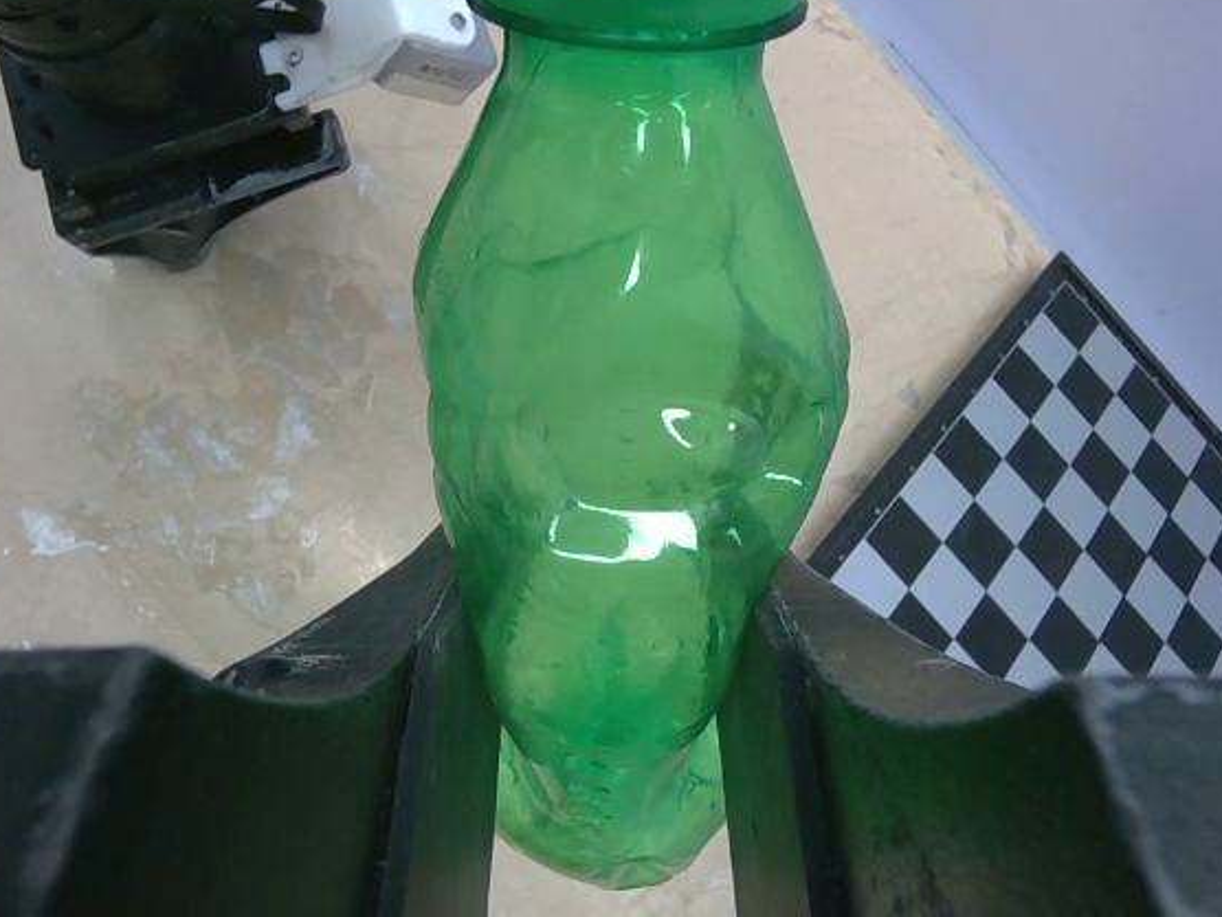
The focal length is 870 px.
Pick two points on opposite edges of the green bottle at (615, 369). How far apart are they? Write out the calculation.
Physical size ≈ 4.6 cm
Edge pixels: (432, 389), (847, 345)
Size in pixels = √((847 - 432)² + (389 - 345)²) = 417 px
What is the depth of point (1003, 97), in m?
0.587
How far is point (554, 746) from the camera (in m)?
0.105
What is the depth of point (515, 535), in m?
0.089
